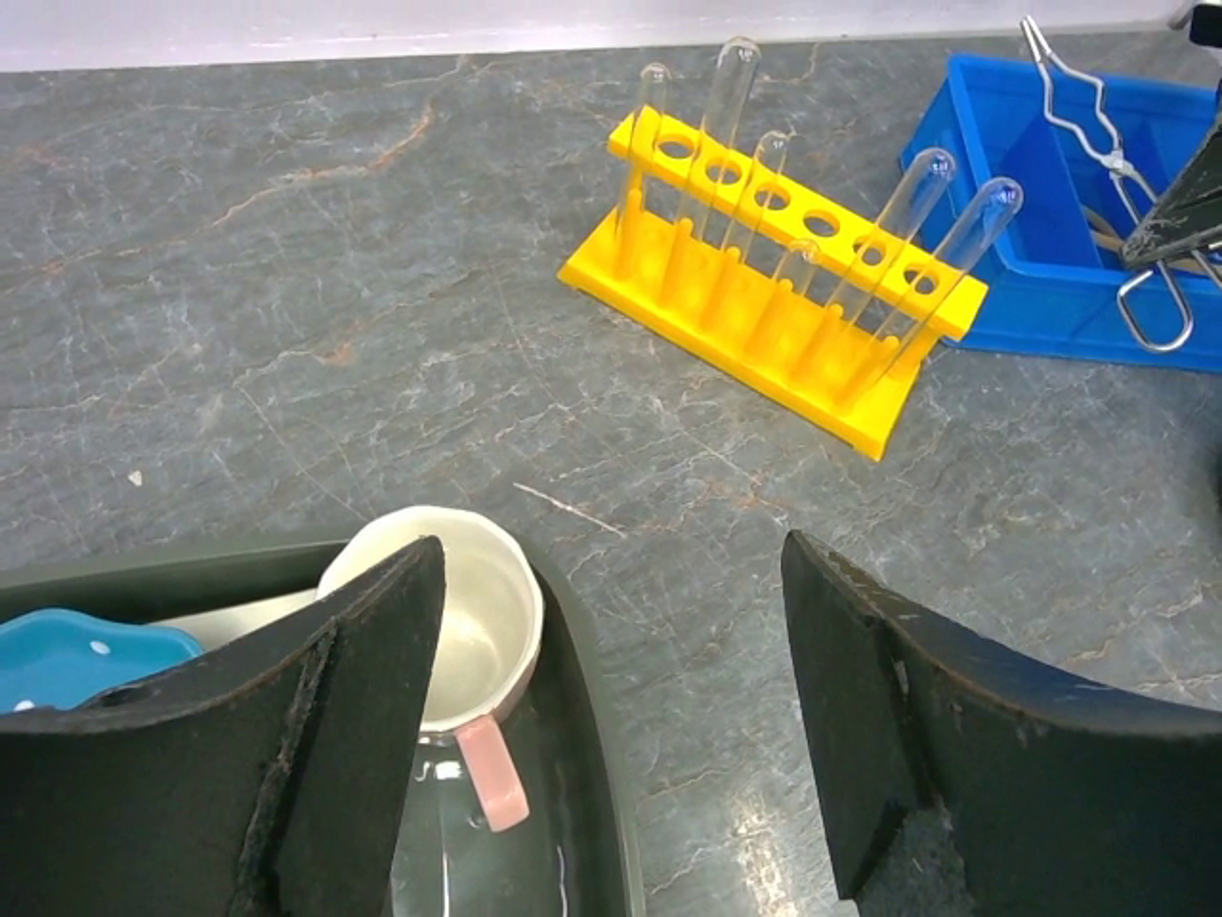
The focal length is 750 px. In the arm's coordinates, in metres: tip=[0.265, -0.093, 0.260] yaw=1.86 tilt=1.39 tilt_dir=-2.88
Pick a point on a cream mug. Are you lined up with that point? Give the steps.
Cream mug: pixel (485, 660)
Where the gripper would land if it went straight down: (556, 740)
Offset right in the picture ≈ -0.030 m
Offset up in the picture ≈ 0.014 m
Picture right, in the arm's axes = (cos(yaw), sin(yaw)) = (cos(1.86), sin(1.86)) = (-0.285, 0.958)
Picture up, in the arm's axes = (-sin(yaw), cos(yaw)) = (-0.958, -0.285)
Move = offset right × picture right + offset up × picture up = -0.030 × (-0.285, 0.958) + 0.014 × (-0.958, -0.285) = (-0.005, -0.033) m
Goal = tip + move = (0.265, -0.093) + (-0.005, -0.033) = (0.260, -0.126) m
Length of the move = √((-0.005)² + (-0.033)²) = 0.033 m
Lined up (within 0.02 m)? 0.033 ≥ 0.02, so no
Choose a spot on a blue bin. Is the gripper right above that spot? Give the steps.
Blue bin: pixel (1051, 304)
Where the gripper would land if it went straight down: (556, 740)
Offset right in the picture ≈ 0.299 m
Offset up in the picture ≈ 0.254 m
Picture right, in the arm's axes = (cos(yaw), sin(yaw)) = (cos(1.86), sin(1.86)) = (-0.285, 0.958)
Picture up, in the arm's axes = (-sin(yaw), cos(yaw)) = (-0.958, -0.285)
Move = offset right × picture right + offset up × picture up = 0.299 × (-0.285, 0.958) + 0.254 × (-0.958, -0.285) = (-0.329, 0.214) m
Goal = tip + move = (0.265, -0.093) + (-0.329, 0.214) = (-0.064, 0.121) m
Length of the move = √((-0.329)² + 0.214²) = 0.392 m
Lined up (within 0.02 m)? 0.392 ≥ 0.02, so no
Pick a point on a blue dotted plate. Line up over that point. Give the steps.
Blue dotted plate: pixel (62, 658)
Where the gripper would land if it went straight down: (556, 740)
Offset right in the picture ≈ -0.200 m
Offset up in the picture ≈ 0.020 m
Picture right, in the arm's axes = (cos(yaw), sin(yaw)) = (cos(1.86), sin(1.86)) = (-0.285, 0.958)
Picture up, in the arm's axes = (-sin(yaw), cos(yaw)) = (-0.958, -0.285)
Move = offset right × picture right + offset up × picture up = -0.200 × (-0.285, 0.958) + 0.020 × (-0.958, -0.285) = (0.038, -0.197) m
Goal = tip + move = (0.265, -0.093) + (0.038, -0.197) = (0.303, -0.290) m
Length of the move = √(0.038² + (-0.197)²) = 0.201 m
Lined up before moving (within 0.02 m)? 0.201 ≥ 0.02, so no
